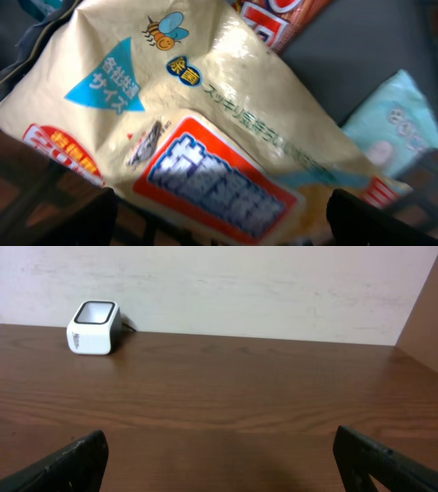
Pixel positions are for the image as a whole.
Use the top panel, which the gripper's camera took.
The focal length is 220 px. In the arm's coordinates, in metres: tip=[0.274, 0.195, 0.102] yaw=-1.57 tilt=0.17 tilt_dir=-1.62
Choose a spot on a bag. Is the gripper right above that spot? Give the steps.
Bag: pixel (204, 123)
Spot straight below the gripper: (213, 176)
Gap right in the image ≈ -0.003 m
Gap up in the image ≈ 0.027 m
Image right, in the arm's axes = (cos(yaw), sin(yaw)) = (cos(-1.57), sin(-1.57)) = (0.001, -1.000)
Image up, in the arm's axes = (-sin(yaw), cos(yaw)) = (1.000, 0.001)
Move = gap right * image right + gap up * image up = -0.003 * (0.001, -1.000) + 0.027 * (1.000, 0.001) = (0.027, 0.003) m
New position = tip + move = (0.274, 0.195) + (0.027, 0.003) = (0.301, 0.198) m
Length of the move = sqrt(0.027^2 + 0.003^2) = 0.027 m
Lined up (within 0.02 m)? 0.027 >= 0.02, so no
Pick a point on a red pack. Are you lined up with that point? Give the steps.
Red pack: pixel (274, 13)
Spot straight below the gripper: (213, 176)
Gap right in the image ≈ 0.045 m
Gap up in the image ≈ 0.073 m
Image right, in the arm's axes = (cos(yaw), sin(yaw)) = (cos(-1.57), sin(-1.57)) = (0.001, -1.000)
Image up, in the arm's axes = (-sin(yaw), cos(yaw)) = (1.000, 0.001)
Move = gap right * image right + gap up * image up = 0.045 * (0.001, -1.000) + 0.073 * (1.000, 0.001) = (0.073, -0.045) m
New position = tip + move = (0.274, 0.195) + (0.073, -0.045) = (0.347, 0.150) m
Length of the move = sqrt(0.073^2 + (-0.045)^2) = 0.086 m
Lined up (within 0.02 m)? 0.086 >= 0.02, so no
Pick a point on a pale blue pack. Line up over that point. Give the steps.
Pale blue pack: pixel (393, 130)
Spot straight below the gripper: (213, 176)
Gap right in the image ≈ 0.158 m
Gap up in the image ≈ -0.013 m, after correcting for the viewing angle (in raw pixels, the point is above the landing spot)
Image right, in the arm's axes = (cos(yaw), sin(yaw)) = (cos(-1.57), sin(-1.57)) = (0.001, -1.000)
Image up, in the arm's axes = (-sin(yaw), cos(yaw)) = (1.000, 0.001)
Move = gap right * image right + gap up * image up = 0.158 * (0.001, -1.000) + (-0.013) * (1.000, 0.001) = (-0.013, -0.158) m
New position = tip + move = (0.274, 0.195) + (-0.013, -0.158) = (0.261, 0.037) m
Length of the move = sqrt((-0.013)^2 + (-0.158)^2) = 0.159 m
Already lined up (within 0.02 m)? 0.159 >= 0.02, so no
